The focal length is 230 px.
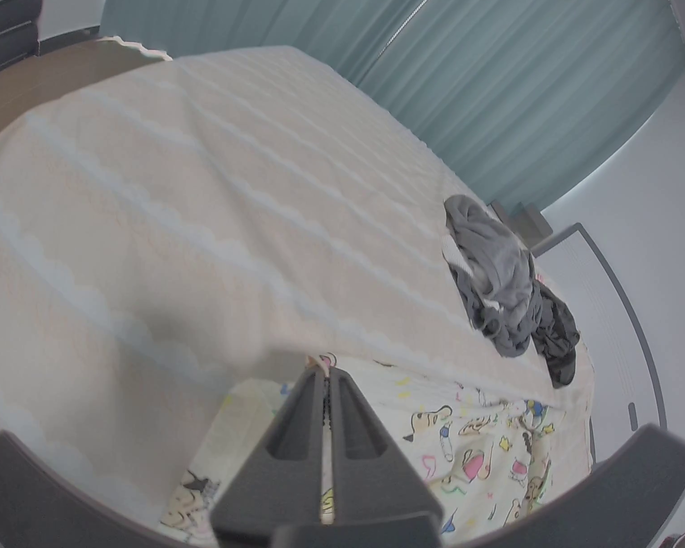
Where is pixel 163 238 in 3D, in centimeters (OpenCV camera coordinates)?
(-11.8, -2.1, 12.7)

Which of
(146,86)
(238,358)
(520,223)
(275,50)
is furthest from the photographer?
(520,223)

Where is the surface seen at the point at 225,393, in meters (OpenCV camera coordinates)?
(-0.063, 0.068, 0.113)

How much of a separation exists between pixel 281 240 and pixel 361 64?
3.959ft

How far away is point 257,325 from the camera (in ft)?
0.47

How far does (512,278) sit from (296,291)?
0.36 metres

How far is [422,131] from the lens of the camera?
1.15 metres

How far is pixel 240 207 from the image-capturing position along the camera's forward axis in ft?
0.58

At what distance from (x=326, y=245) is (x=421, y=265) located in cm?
15.7

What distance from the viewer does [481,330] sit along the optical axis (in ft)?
1.12

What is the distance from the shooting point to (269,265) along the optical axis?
16.9cm

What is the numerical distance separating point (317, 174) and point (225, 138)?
0.384ft

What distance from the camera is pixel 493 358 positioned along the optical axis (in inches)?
12.91

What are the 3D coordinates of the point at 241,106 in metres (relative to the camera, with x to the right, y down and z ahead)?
(-0.137, -0.228, 0.251)

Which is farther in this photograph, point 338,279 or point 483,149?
point 483,149

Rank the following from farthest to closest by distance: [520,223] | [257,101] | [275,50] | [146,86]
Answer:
[520,223] > [275,50] > [257,101] > [146,86]

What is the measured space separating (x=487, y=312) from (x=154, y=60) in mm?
1853

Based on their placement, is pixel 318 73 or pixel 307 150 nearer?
pixel 307 150

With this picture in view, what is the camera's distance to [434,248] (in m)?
0.37

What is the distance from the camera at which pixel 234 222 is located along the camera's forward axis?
0.17 m

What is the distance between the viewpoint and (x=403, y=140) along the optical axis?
68.4 cm

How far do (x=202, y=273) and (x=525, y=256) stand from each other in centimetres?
47.0

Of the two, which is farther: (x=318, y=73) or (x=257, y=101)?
(x=318, y=73)
